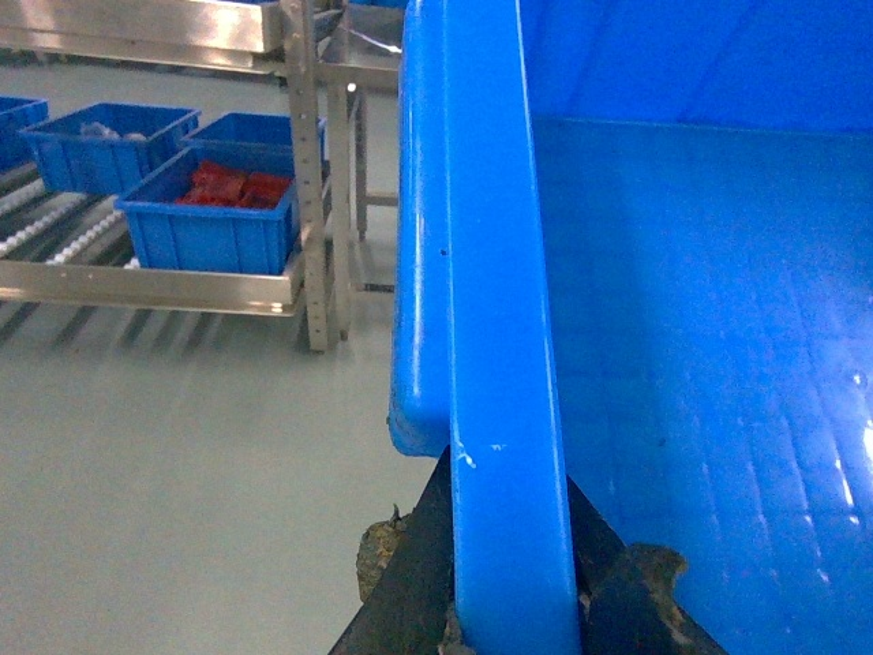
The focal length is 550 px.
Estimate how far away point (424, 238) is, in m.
0.085
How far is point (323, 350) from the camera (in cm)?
154.7
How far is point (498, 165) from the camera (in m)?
0.086
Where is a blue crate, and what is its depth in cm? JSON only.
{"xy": [86, 164], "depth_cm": 148.9}
